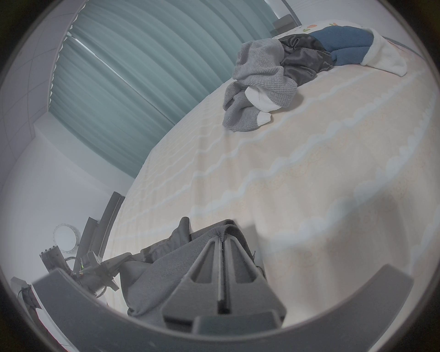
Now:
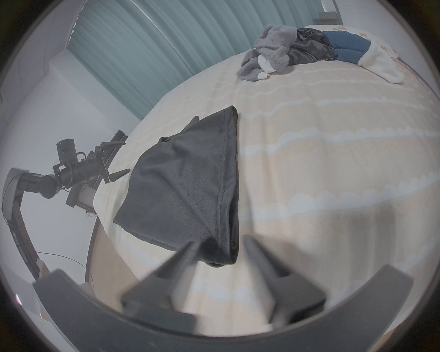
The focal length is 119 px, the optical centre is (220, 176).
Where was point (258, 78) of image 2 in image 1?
[259, 125]
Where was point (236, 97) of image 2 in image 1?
[239, 175]
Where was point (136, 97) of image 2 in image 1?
[124, 156]
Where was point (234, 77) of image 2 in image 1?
[220, 128]
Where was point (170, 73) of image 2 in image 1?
[152, 127]
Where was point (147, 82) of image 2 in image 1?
[132, 140]
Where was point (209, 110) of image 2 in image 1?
[200, 200]
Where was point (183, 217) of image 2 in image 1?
out of view
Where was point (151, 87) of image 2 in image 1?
[137, 144]
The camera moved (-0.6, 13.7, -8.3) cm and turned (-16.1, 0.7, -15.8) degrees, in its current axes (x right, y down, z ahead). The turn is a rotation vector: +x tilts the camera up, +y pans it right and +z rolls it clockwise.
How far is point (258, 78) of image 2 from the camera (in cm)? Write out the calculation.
Same point in image 1: (259, 125)
Lens distortion: too large to triangulate
Depth ≈ 24.6 cm
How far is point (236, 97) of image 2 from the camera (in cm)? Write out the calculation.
Same point in image 1: (239, 175)
Lens distortion: too large to triangulate
Depth ≈ 24.3 cm
